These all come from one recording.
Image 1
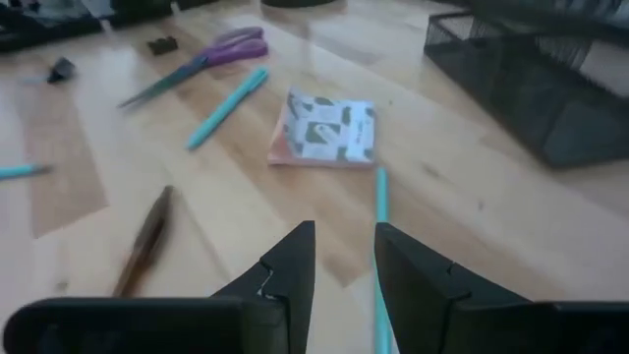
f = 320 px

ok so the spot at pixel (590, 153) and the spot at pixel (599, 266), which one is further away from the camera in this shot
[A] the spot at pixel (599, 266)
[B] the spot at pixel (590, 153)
B
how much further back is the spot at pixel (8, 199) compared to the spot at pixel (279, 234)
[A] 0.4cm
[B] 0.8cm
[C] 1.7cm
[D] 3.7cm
D
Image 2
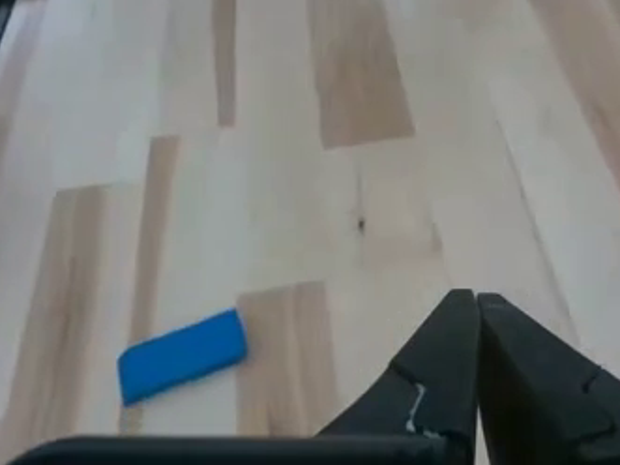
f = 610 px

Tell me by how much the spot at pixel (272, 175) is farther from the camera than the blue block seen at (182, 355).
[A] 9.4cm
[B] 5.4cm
B
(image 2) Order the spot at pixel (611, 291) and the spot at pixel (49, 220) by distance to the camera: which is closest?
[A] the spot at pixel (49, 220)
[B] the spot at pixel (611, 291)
B
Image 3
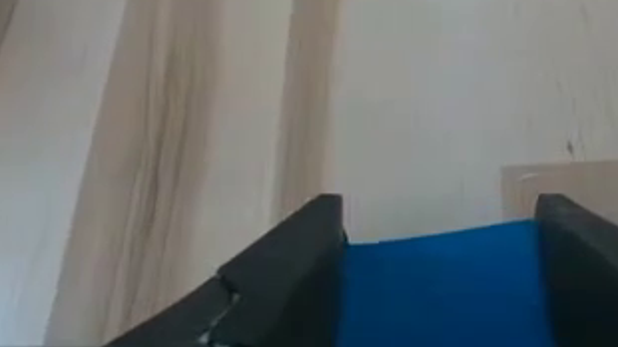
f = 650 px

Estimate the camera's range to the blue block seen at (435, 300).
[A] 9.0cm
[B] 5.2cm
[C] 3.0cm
A
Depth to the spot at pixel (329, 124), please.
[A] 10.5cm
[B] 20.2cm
A
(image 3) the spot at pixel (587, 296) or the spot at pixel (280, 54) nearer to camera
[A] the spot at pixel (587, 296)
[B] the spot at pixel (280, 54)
A
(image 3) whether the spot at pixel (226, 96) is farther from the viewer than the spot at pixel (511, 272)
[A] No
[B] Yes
B
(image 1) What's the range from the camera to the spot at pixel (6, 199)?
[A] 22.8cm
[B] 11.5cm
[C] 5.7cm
A
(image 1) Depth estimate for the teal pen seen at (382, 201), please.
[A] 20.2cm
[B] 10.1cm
A
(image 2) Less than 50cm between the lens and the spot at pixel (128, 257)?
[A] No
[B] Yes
B
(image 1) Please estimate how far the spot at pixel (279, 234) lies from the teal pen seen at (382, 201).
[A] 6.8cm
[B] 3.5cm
A
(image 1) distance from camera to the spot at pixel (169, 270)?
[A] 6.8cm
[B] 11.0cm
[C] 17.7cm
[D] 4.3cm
C
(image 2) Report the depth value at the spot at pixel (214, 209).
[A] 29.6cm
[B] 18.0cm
A
